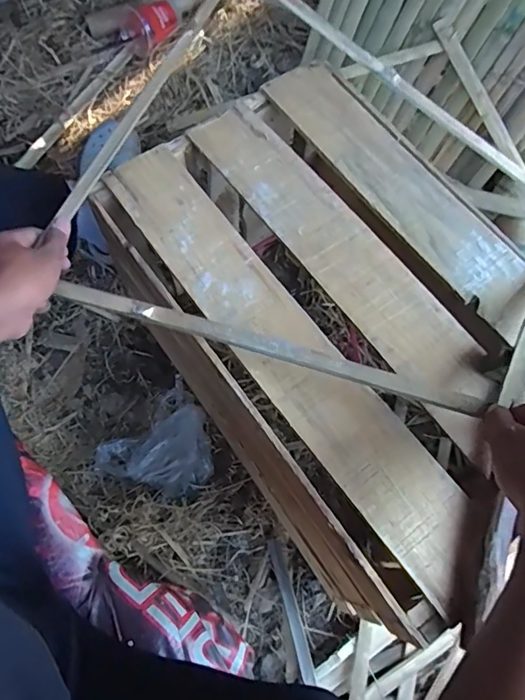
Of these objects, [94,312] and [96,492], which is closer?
[96,492]

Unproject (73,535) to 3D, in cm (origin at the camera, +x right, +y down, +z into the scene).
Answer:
(-20.6, 20.2, 53.9)

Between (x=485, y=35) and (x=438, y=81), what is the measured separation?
0.099 m

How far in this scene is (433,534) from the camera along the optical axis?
466 mm

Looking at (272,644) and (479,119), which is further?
(479,119)

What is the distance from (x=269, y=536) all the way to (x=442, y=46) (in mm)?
843

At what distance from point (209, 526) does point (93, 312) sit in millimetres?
423

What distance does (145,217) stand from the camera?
58.4 centimetres

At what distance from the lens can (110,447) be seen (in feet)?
2.480

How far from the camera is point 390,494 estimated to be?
0.477 metres

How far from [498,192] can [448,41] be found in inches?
10.41

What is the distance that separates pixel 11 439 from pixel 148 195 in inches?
12.67

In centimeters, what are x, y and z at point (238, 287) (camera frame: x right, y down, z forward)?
(-2.7, -6.9, 55.6)

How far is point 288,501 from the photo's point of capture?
686mm

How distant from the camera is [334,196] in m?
0.601

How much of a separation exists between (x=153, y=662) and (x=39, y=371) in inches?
21.69

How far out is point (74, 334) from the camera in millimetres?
884

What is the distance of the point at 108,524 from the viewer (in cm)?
69.1

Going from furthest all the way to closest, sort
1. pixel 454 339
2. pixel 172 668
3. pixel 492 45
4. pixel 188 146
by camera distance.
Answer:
pixel 492 45 > pixel 188 146 > pixel 454 339 > pixel 172 668

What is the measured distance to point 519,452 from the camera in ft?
1.165

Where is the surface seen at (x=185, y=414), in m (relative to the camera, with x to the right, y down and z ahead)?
(-0.121, 0.101, 0.779)

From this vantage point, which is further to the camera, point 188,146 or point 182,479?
point 182,479

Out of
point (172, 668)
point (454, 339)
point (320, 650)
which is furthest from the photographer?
point (320, 650)
